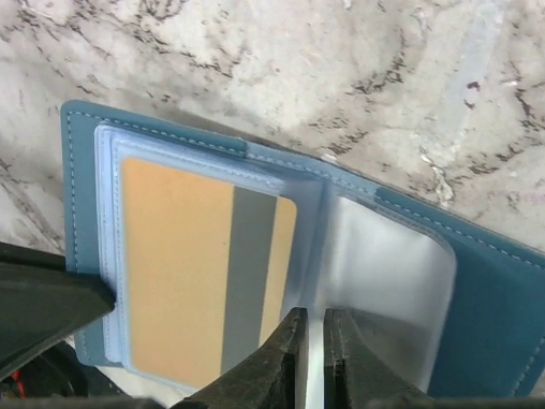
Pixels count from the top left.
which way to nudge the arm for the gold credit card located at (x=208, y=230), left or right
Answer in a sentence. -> Relative to the gripper, the gold credit card located at (x=208, y=230) is on the left.
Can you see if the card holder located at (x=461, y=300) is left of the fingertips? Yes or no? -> no
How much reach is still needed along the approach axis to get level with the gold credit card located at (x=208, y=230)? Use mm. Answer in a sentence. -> The forward distance from the fingertips along the tool axis to the gold credit card located at (x=208, y=230) is 15 mm.
